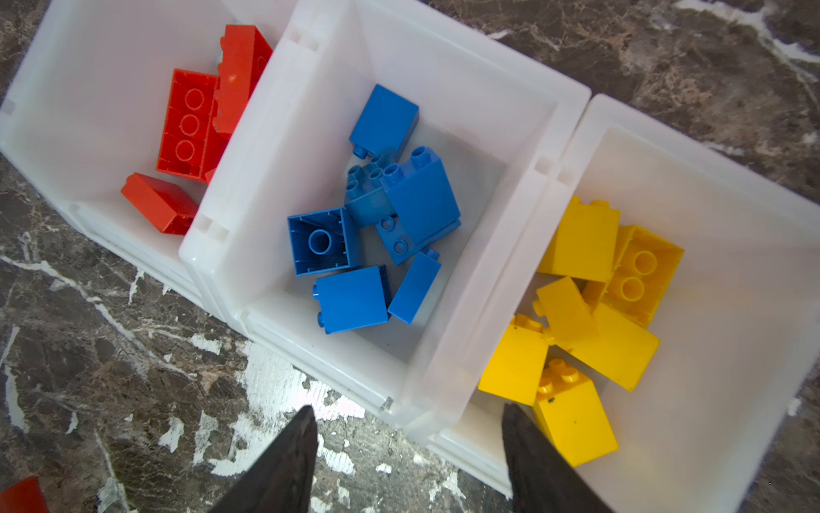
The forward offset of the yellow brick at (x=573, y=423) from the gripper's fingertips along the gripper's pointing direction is 4.1 cm.
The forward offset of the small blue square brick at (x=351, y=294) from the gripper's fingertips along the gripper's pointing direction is 8.0 cm.
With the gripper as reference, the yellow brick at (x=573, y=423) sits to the right.
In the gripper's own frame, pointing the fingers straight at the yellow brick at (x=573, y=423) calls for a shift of 9.3 cm to the right and 6.1 cm down.
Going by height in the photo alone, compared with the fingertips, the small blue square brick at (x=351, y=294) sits higher.
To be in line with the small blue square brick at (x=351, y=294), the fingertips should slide 3.1 cm to the left.
